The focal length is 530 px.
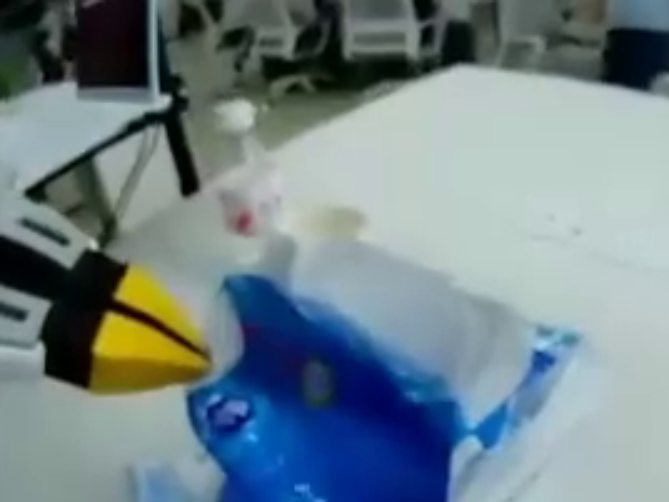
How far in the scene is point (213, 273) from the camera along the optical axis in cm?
55.4

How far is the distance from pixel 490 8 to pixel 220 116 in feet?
10.956

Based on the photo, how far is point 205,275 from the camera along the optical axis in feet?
1.814

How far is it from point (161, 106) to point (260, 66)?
12.103 feet

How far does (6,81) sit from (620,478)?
3.370 meters

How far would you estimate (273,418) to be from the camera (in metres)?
0.180

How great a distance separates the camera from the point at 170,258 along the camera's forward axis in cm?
60.3

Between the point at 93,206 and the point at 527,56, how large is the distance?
208.3 cm

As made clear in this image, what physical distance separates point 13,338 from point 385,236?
16.71 inches

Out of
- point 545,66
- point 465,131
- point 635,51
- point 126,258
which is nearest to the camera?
point 126,258

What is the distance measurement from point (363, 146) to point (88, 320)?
64.3 centimetres

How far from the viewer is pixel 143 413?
395 mm

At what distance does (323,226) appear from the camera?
44.2 centimetres

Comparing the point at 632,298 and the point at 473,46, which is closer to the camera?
the point at 632,298

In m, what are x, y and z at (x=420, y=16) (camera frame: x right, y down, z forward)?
(0.474, -1.464, 3.024)

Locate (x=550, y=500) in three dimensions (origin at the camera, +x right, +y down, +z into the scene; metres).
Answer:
(0.123, 0.145, 0.265)

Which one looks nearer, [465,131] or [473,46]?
[465,131]

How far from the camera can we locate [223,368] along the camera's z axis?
19.7 cm

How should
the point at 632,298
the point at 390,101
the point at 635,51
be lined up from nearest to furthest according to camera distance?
the point at 632,298
the point at 390,101
the point at 635,51

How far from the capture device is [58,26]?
4.781 metres

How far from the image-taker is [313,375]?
0.593 ft

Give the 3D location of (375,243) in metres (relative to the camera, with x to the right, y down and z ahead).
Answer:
(0.042, -0.008, 0.540)

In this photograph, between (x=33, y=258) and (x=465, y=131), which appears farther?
(x=465, y=131)
